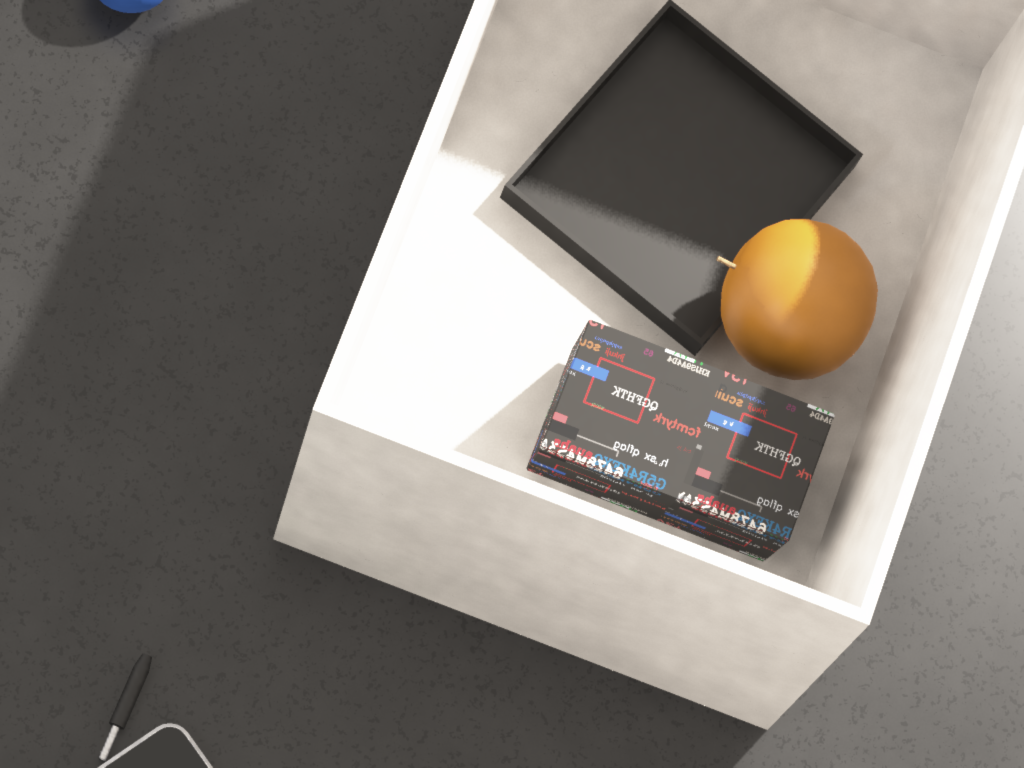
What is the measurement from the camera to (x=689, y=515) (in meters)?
1.840

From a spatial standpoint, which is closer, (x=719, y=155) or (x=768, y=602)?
(x=768, y=602)

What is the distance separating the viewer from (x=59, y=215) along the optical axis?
189.0 centimetres

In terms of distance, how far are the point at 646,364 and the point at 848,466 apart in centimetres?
13.9

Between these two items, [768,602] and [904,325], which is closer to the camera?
[768,602]

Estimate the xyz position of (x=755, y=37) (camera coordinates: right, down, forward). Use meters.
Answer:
(0.126, -0.180, 1.968)

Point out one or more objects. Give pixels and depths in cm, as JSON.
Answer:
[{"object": "box", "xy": [680, 441], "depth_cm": 181.5}, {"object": "tray", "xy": [677, 172], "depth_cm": 193.7}]

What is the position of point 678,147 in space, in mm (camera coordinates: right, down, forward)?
(85, -121, 1941)

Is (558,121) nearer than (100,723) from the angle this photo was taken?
No

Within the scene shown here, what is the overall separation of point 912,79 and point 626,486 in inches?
11.67

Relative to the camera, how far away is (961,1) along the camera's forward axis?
6.298 feet

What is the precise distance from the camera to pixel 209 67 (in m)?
1.925

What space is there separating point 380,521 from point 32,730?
0.201m

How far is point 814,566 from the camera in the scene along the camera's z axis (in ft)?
6.161

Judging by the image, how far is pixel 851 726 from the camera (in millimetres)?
1869

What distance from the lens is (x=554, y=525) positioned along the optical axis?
5.513 ft

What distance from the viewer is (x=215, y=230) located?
1.899m

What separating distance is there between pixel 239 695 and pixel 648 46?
402 millimetres
